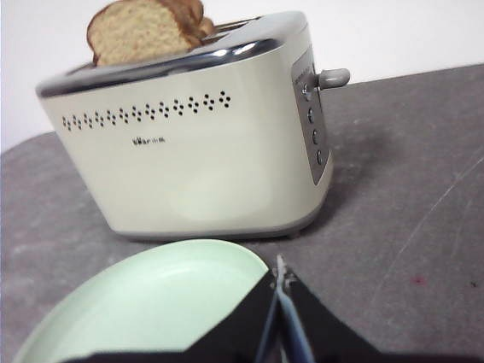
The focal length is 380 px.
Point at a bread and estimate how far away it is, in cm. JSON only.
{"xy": [130, 35], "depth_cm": 33.0}
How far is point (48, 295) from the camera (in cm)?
38.5
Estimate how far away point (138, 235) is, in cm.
40.7
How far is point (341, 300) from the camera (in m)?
0.293
